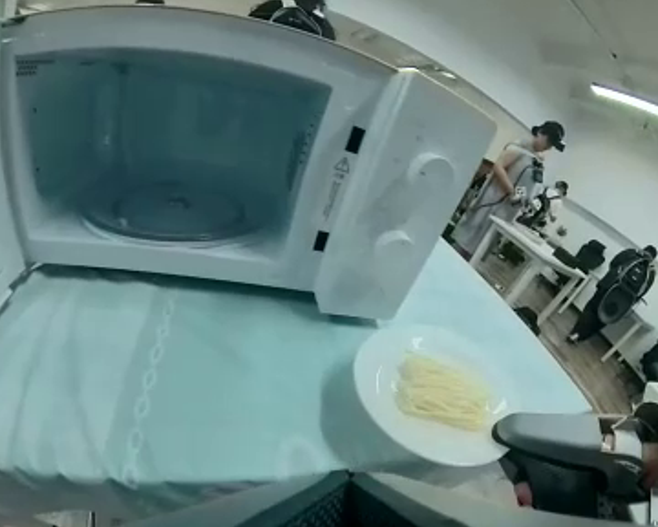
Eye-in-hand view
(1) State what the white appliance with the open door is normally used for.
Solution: It is a microwave, normally used for heating or cooking food.
(2) What distance is the knob panel at (397, 189) from the camera at? Reply in plain English.
Solution: Approximately 0.242 meters.
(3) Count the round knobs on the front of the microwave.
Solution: There are two round knobs.
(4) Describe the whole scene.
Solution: An open, empty white microwave stands on a table covered with a pale blue-green cloth. In front of it, a gripper at the lower right is at the edge of a white plate holding pale yellow strips. People and white tables are visible in the room behind.
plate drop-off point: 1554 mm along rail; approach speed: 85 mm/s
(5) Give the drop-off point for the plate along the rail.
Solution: 1554 mm
